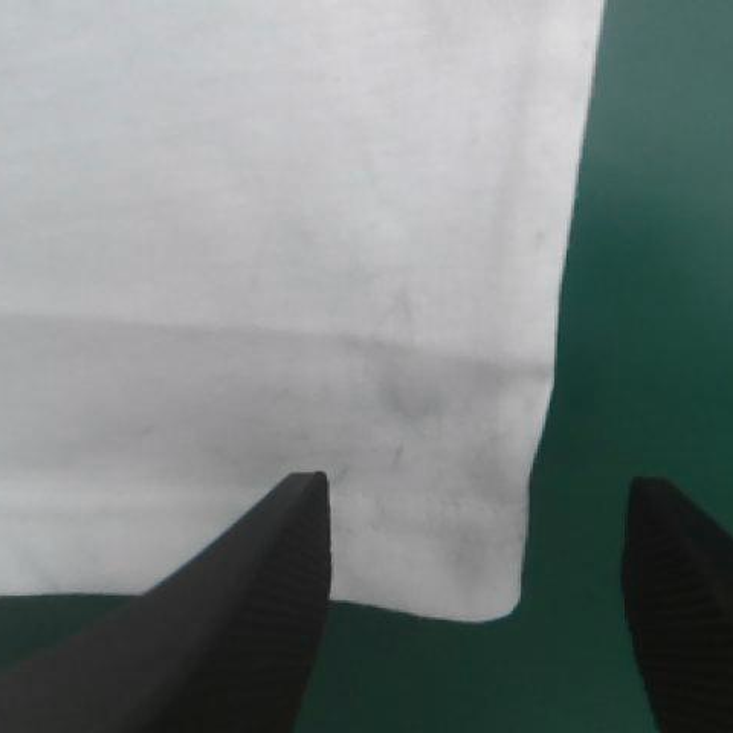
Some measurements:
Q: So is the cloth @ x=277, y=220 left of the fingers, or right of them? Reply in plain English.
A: To grasp the cloth @ x=277, y=220, the jaws have to slide left.
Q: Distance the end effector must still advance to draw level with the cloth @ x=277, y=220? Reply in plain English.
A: The gripper's remaining advance to be level with the cloth @ x=277, y=220 is 1.6 centimetres.
